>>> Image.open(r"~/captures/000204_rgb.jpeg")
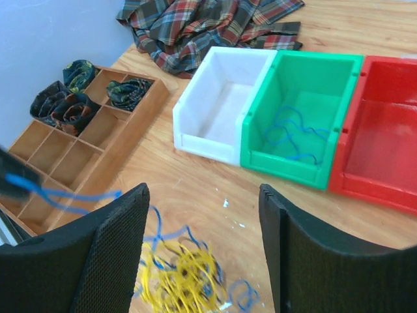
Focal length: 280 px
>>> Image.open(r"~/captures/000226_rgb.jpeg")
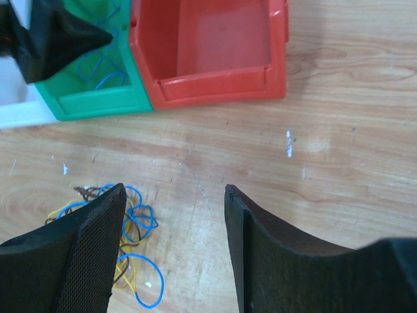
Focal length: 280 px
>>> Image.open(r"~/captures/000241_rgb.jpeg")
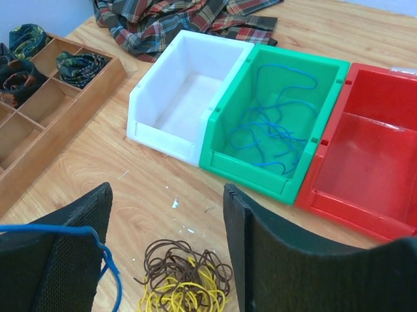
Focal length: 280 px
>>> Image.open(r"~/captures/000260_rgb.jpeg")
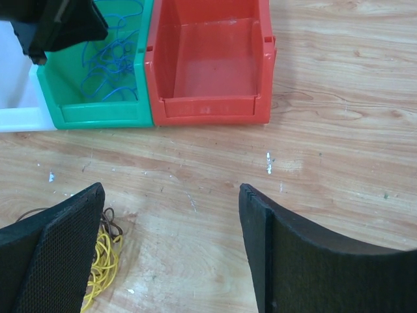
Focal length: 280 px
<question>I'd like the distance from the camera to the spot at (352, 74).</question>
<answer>It's 32.3 centimeters away.</answer>
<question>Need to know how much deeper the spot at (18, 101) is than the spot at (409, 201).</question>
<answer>10.7 centimeters behind.</answer>
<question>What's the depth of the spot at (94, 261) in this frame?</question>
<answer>25.0 centimeters from the camera.</answer>
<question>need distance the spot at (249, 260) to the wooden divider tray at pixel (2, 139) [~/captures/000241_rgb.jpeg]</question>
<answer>Just about 48.5 centimeters.</answer>
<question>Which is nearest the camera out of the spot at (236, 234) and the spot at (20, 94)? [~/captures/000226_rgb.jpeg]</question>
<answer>The spot at (236, 234), it seems.</answer>
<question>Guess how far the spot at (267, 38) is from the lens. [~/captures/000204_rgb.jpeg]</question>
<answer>Roughly 53.8 centimeters from the viewpoint.</answer>
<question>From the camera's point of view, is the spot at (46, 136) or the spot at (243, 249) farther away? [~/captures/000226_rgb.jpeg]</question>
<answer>The spot at (46, 136) is further away.</answer>
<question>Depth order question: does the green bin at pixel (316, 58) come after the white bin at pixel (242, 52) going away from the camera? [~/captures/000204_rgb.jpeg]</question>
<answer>Nope.</answer>
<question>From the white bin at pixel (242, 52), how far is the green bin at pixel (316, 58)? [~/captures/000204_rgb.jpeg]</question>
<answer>Best guess: 11.9 centimeters.</answer>
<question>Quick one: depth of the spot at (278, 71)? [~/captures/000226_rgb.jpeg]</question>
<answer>Depth: 21.6 centimeters.</answer>
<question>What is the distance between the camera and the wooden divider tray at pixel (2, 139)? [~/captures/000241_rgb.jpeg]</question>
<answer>Around 42.6 centimeters.</answer>
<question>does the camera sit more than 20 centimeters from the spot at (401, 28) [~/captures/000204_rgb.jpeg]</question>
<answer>Yep.</answer>
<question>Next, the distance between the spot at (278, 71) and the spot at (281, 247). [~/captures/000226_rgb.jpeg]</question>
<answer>About 17.4 centimeters apart.</answer>
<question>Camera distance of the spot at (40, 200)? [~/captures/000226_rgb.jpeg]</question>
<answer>Roughly 32.7 centimeters from the viewpoint.</answer>
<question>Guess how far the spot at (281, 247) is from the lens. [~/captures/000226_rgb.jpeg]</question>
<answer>That's 6.9 centimeters.</answer>
